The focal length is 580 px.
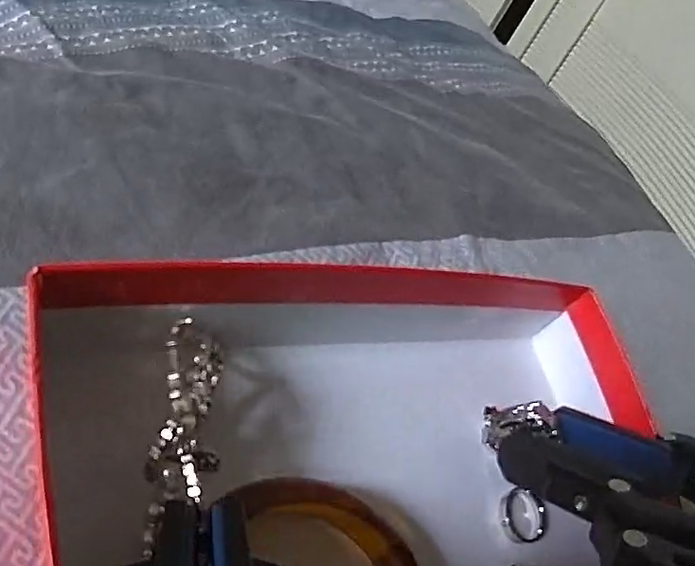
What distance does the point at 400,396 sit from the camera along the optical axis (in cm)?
18.6

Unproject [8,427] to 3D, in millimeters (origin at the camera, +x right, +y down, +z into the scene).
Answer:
(-83, 35, 123)

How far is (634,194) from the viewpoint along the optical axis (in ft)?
1.520

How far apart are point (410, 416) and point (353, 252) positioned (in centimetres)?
6.6

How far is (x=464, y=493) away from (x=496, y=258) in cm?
12.1

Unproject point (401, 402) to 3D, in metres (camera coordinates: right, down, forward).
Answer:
(0.018, 0.038, 0.185)

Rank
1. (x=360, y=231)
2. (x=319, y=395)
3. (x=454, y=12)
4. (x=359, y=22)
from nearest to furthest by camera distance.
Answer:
(x=319, y=395), (x=360, y=231), (x=359, y=22), (x=454, y=12)

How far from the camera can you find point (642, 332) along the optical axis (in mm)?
309

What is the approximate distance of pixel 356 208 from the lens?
0.241 m

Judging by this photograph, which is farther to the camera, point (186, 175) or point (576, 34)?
point (576, 34)

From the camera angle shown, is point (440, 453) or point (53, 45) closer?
point (440, 453)

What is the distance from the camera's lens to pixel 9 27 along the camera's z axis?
0.781ft

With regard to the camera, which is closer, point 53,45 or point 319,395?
point 319,395

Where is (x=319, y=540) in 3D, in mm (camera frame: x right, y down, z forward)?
(-5, 68, 146)

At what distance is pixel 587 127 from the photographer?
51.9 cm

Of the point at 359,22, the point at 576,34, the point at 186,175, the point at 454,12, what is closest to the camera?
the point at 186,175

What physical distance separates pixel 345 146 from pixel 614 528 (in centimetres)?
19.9

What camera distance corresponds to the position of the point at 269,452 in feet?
0.501

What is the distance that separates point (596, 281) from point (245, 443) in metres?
0.241

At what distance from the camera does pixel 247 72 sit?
28.9 centimetres

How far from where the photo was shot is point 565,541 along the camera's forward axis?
191 mm

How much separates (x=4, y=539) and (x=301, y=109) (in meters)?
0.234

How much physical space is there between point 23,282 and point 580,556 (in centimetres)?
21.6
